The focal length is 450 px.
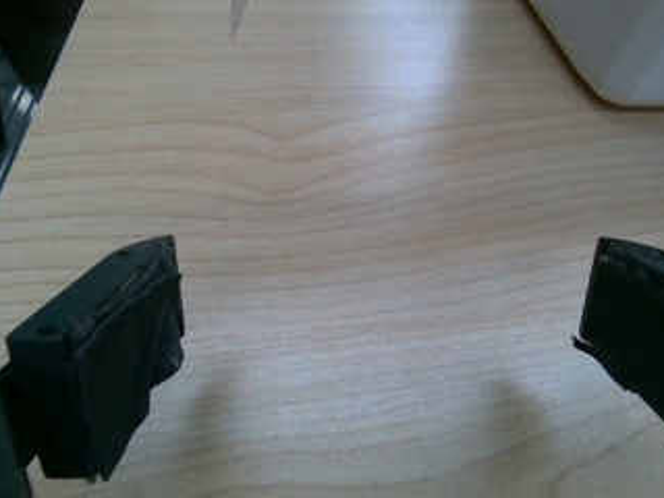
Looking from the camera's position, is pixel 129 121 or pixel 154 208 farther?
pixel 129 121

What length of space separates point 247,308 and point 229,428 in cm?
3.1

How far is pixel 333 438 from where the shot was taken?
0.331ft

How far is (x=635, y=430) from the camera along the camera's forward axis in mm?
103

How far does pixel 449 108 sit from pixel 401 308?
0.088m

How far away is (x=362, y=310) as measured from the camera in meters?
0.120

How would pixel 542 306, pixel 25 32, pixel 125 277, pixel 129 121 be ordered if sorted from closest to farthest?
pixel 125 277, pixel 542 306, pixel 129 121, pixel 25 32

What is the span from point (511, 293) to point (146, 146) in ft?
0.414

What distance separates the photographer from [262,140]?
15.7 cm

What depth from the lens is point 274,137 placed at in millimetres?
157

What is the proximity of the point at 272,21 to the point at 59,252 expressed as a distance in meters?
0.137

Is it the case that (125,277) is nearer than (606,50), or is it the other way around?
(125,277)

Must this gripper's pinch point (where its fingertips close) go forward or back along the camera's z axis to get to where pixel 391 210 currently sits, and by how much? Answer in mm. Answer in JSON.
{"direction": "forward", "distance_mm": 27}

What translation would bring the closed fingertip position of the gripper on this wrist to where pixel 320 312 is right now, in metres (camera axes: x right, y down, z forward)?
(-0.014, 0.010, 0.007)

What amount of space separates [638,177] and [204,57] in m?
0.169

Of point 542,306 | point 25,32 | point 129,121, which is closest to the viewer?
point 542,306

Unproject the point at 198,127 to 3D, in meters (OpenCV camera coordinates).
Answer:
(-0.048, -0.043, 0.160)

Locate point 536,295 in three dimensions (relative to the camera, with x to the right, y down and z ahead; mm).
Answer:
(56, 13, 123)

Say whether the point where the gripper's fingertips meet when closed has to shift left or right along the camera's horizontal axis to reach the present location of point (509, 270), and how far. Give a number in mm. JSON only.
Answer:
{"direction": "right", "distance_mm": 39}

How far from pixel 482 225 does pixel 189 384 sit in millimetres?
94

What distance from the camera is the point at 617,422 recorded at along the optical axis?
10.4cm

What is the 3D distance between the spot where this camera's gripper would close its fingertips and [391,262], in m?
0.018

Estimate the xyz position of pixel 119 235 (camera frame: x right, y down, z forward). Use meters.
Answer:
(-0.062, -0.004, 0.132)

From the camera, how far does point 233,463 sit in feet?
0.320

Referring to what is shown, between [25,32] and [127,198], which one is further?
[25,32]

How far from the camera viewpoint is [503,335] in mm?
117

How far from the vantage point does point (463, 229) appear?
0.446 feet
